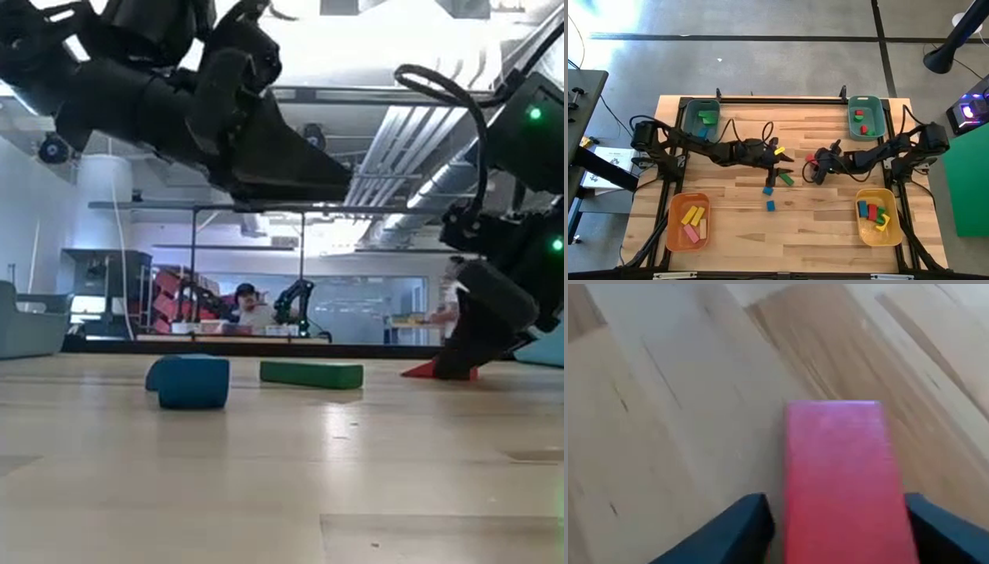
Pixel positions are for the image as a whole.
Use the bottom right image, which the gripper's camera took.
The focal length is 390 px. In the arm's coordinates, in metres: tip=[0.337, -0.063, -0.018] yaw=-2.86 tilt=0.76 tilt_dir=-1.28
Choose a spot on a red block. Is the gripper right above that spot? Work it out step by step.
Red block: pixel (846, 501)
Going straight down, the gripper lands at: (833, 508)
Gap right in the picture ≈ 0.001 m
Gap up in the picture ≈ -0.004 m
Picture right, in the arm's axes = (cos(yaw), sin(yaw)) = (cos(-2.86), sin(-2.86)) = (-0.961, -0.278)
Picture up, in the arm's axes = (-sin(yaw), cos(yaw)) = (0.278, -0.961)
Move = gap right × picture right + gap up × picture up = 0.001 × (-0.961, -0.278) + (-0.004) × (0.278, -0.961) = (-0.002, 0.004) m
New position = tip + move = (0.337, -0.063) + (-0.002, 0.004) = (0.335, -0.059) m
Length of the move = √((-0.002)² + 0.004²) = 0.004 m
Lined up (within 0.02 m)? 0.004 < 0.02, so yes
